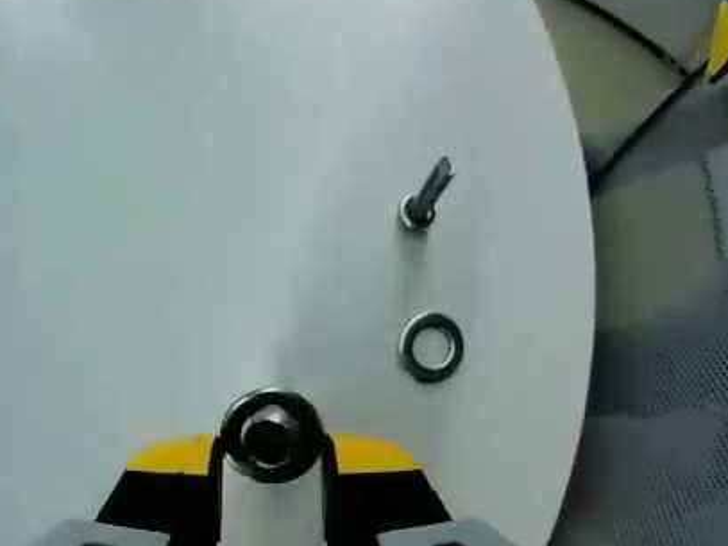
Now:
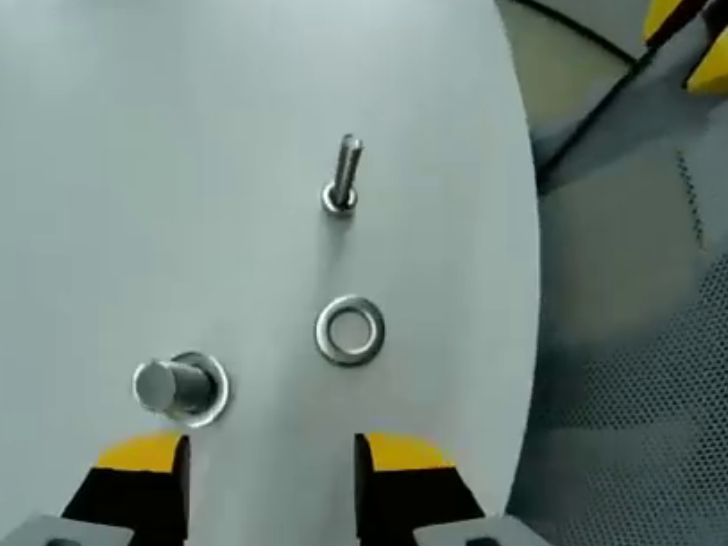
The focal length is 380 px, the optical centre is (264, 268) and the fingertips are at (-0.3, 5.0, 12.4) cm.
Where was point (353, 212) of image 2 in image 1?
[429, 228]
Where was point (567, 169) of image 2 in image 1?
[619, 176]
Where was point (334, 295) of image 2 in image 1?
[414, 311]
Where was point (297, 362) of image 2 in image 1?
[377, 374]
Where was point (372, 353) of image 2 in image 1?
[452, 368]
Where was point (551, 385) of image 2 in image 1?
[601, 389]
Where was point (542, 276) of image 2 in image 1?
[596, 281]
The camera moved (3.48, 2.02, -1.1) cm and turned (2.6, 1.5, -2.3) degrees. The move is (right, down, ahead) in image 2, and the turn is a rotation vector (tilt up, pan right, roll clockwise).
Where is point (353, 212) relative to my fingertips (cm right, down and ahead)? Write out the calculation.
In image 1: (429, 228)
Lens distortion: too large to triangulate
Depth by eye ≈ 21.1 cm
Right of the camera ≈ 5.1 cm
Down from the camera ≈ -3.2 cm
Offset = (right, down, depth) − fingertips = (5.1, -3.2, 21.1) − (-0.3, 5.0, 12.4) = (5.4, -8.2, 8.7) cm
Between the fingers? no
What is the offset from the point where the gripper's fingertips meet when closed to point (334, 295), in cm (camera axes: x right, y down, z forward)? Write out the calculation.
In image 1: (414, 311)
Lens distortion: too large to triangulate
Depth by eye ≈ 19.9 cm
Right of the camera = (x − centre x) × depth ÷ focal length = (334 − 264) × 19.9 ÷ 380 = 3.7 cm
Down from the camera = (y − centre y) × depth ÷ focal length = (295 − 268) × 19.9 ÷ 380 = 1.4 cm
Offset = (right, down, depth) − fingertips = (3.7, 1.4, 19.9) − (-0.3, 5.0, 12.4) = (4.0, -3.6, 7.5) cm
Between the fingers? no
